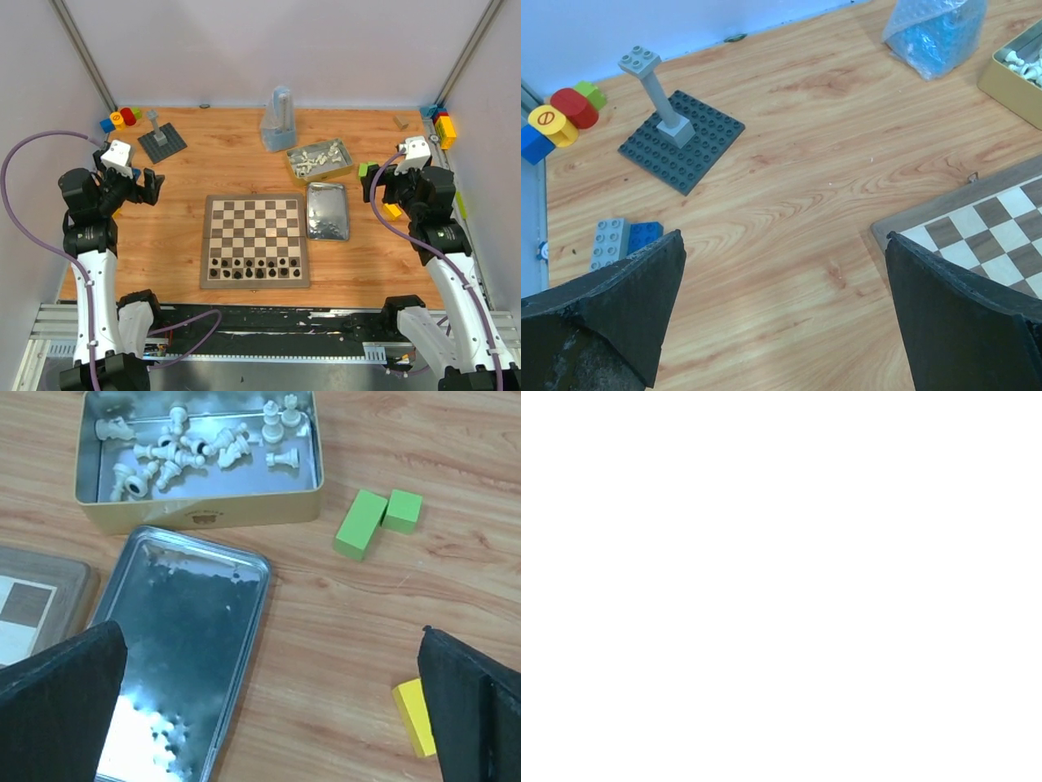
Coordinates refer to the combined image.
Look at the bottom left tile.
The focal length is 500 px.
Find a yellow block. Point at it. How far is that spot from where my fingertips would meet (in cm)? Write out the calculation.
Where the fingertips would meet: pixel (270, 635), depth ≈ 14.9 cm
Yellow block: pixel (412, 715), depth ≈ 34.0 cm
Ahead = object depth - fingertip depth = 34.0 - 14.9 = 19.1 cm
Right of the fingertips ≈ 9.0 cm
Down from the fingertips ≈ 7.8 cm
Distance = √(ahead² + right² + down²) = √(19.1² + 9.0² + 7.8²) = 22.5 cm
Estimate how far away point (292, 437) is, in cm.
44.4
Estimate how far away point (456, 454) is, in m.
0.447
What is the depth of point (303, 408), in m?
0.440
